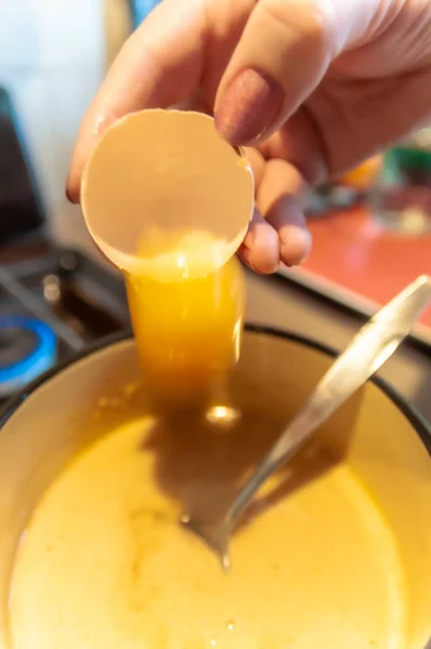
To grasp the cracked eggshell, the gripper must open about 1.7 inches.
